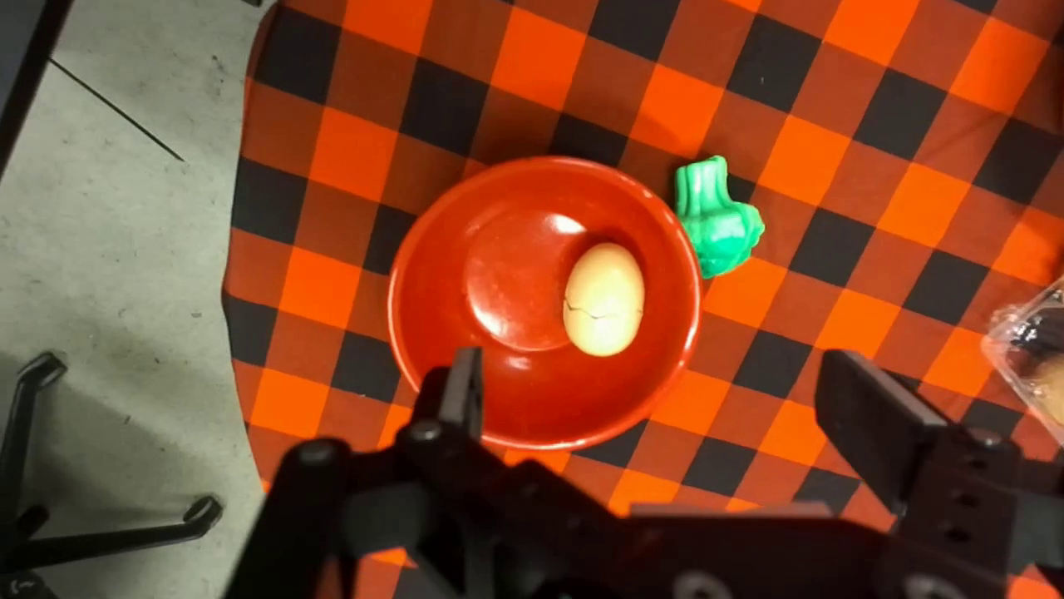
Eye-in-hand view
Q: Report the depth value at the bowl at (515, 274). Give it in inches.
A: 14.4 in
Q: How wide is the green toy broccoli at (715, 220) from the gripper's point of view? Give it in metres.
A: 0.033 m
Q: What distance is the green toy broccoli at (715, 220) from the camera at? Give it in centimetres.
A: 31.3 cm
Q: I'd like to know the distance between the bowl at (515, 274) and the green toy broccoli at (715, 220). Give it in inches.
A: 4.7 in
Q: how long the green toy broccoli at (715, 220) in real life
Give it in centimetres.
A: 6.0 cm
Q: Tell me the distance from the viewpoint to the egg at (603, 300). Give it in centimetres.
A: 32.9 cm
